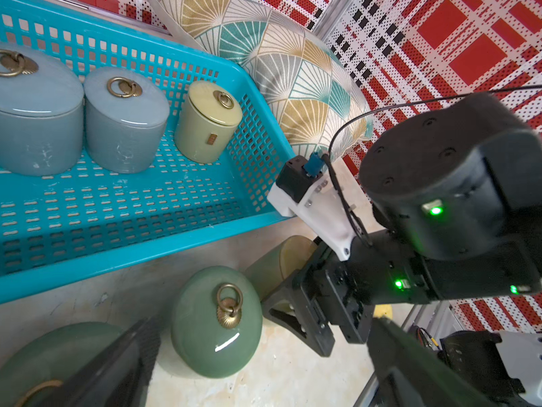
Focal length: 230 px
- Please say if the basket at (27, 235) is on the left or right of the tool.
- Easy: left.
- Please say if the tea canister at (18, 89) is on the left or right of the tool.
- Easy: left.
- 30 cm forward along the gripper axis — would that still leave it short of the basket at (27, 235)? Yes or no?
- No.
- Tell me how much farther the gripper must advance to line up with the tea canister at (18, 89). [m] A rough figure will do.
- 0.13 m more.
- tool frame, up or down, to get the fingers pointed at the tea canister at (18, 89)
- Move up.
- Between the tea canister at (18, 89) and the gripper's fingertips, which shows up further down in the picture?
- In the picture, the gripper's fingertips appear further down.
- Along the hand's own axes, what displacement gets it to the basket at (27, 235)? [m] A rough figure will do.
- Move the gripper 0.22 m left, 0.03 m down and 0.11 m forward.
